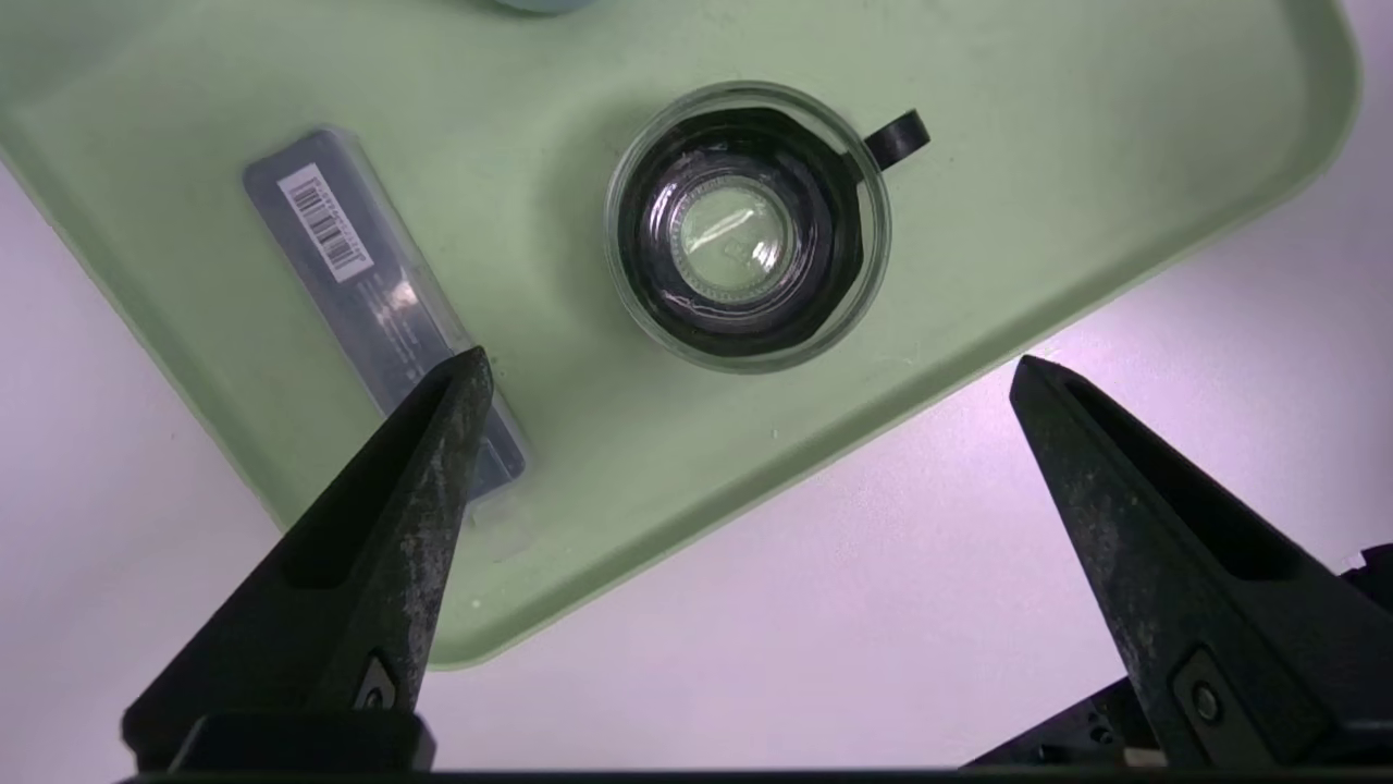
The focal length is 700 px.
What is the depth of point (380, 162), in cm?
22.4
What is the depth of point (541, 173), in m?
0.23
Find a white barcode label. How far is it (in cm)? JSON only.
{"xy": [307, 192], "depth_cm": 21.0}
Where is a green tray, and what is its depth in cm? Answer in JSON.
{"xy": [1134, 121], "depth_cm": 23.4}
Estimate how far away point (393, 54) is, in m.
0.22
